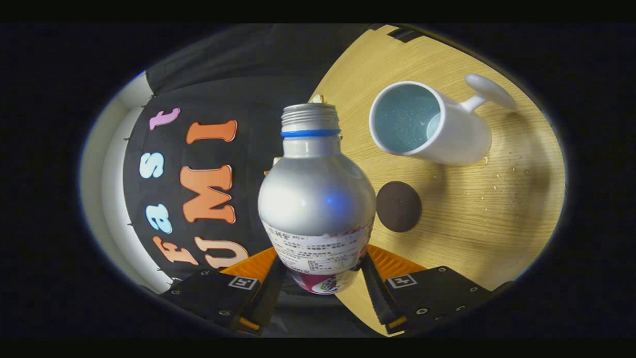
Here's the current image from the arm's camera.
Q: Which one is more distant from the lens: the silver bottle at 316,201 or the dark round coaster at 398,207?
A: I think the dark round coaster.
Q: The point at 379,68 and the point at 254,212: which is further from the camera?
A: My answer is the point at 254,212.
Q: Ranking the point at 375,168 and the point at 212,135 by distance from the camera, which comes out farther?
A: It's the point at 212,135.
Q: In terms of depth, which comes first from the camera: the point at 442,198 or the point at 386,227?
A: The point at 442,198, by the look of it.
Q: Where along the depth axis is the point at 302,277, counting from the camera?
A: That's 0.099 m.
